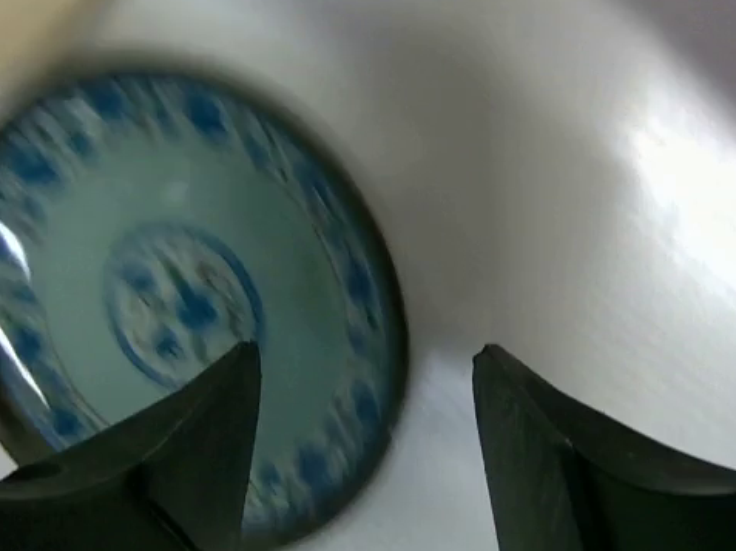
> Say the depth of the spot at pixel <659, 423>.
15.2 cm
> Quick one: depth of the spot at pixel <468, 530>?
17.5 cm
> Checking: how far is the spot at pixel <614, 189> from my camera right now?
14.0 cm
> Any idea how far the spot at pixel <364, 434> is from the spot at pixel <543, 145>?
9.2 cm
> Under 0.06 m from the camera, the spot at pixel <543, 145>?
no
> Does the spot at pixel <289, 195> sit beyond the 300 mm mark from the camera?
no
